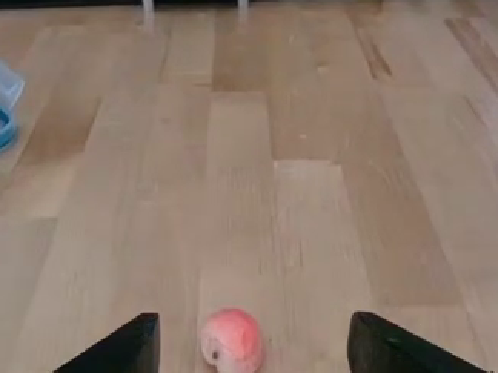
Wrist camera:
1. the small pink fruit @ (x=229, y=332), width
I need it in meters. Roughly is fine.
0.03 m
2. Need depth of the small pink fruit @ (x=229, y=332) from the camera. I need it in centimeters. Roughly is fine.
23 cm
